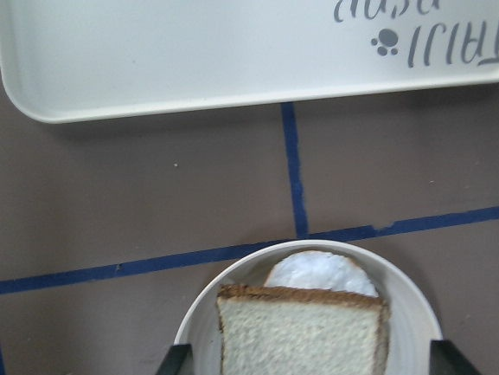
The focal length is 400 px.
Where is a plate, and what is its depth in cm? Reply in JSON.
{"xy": [413, 324], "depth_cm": 29.9}
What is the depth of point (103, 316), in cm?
30.1
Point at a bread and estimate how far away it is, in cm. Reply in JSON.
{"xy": [306, 350], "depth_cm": 26.9}
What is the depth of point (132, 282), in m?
0.300
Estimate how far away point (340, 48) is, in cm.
29.3
